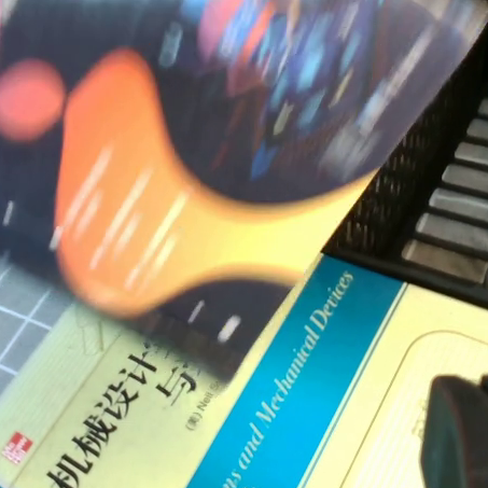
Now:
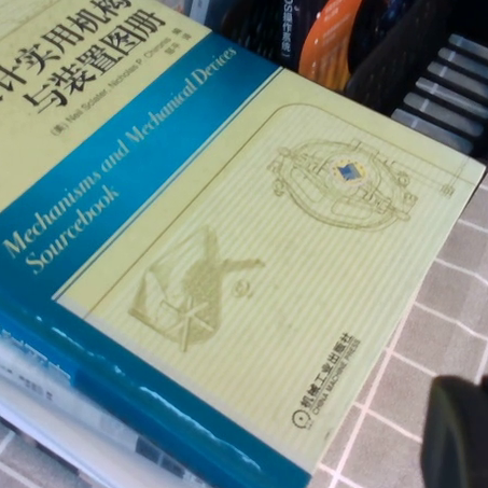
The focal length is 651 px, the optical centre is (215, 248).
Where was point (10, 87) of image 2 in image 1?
[143, 379]
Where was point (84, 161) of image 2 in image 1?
[222, 458]
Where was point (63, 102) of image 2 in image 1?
[192, 387]
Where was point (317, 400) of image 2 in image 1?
out of view
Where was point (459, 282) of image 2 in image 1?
out of view
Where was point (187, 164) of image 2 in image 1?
[325, 442]
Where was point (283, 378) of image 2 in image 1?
out of view
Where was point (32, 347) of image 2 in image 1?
out of view
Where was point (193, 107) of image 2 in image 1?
[319, 362]
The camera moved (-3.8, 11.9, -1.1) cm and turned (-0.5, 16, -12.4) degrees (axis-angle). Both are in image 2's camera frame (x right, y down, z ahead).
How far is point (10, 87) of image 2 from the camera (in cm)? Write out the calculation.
Match in image 1: (143, 379)
Lens distortion: small
With the camera's turn undone = (143, 379) rotated by (0.5, -16, 12.4) degrees = (-79, 343)
Shift in y = 343 − 87 = 256 px
Pixels from centre = 343 − 248 = 95 px
Depth = (focal length × move down − pixels from centre × move ahead) ÷ shift = (651 × 11.9 − 95 × (-1.1)) ÷ 256 = (7746.9 − (-104.5)) ÷ 256 = 7851.4 ÷ 256 = 30.7 cm
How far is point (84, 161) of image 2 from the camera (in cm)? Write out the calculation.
Match in image 1: (222, 458)
Lens distortion: small
With the camera's turn undone = (222, 458) rotated by (0.5, -16, 12.4) degrees = (-10, 438)
Shift in y = 438 − 161 = 277 px
Pixels from centre = 438 − 248 = 190 px
Depth = (focal length × move down − pixels from centre × move ahead) ÷ shift = (651 × 11.9 − 190 × (-1.1)) ÷ 277 = (7746.9 − (-209)) ÷ 277 = 7955.9 ÷ 277 = 28.7 cm
